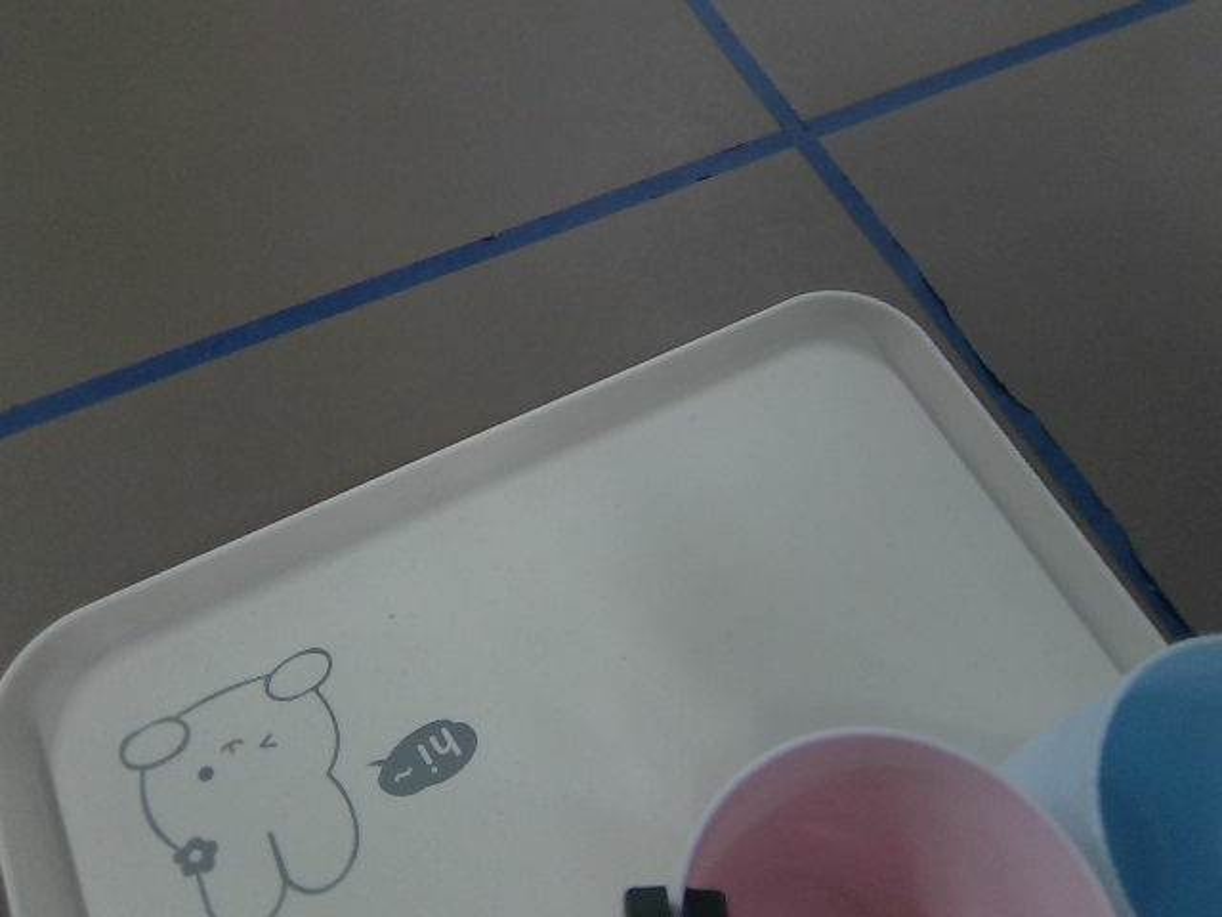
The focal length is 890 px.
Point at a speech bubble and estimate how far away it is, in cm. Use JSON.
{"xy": [424, 755], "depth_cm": 24.8}
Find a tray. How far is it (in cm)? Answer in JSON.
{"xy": [573, 495], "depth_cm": 28.4}
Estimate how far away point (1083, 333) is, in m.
0.323
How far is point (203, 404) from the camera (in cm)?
29.4
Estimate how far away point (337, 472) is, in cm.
28.5
